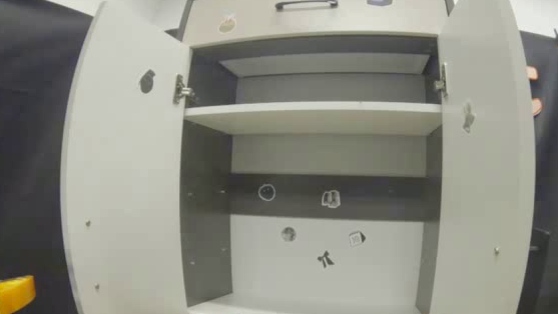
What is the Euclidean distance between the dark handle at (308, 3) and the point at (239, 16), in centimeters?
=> 14
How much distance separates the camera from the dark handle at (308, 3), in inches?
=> 22
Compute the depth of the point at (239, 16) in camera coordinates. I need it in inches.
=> 24
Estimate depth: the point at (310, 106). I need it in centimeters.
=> 54
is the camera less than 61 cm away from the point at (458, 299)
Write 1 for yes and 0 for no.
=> 1
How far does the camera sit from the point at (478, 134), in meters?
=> 0.32
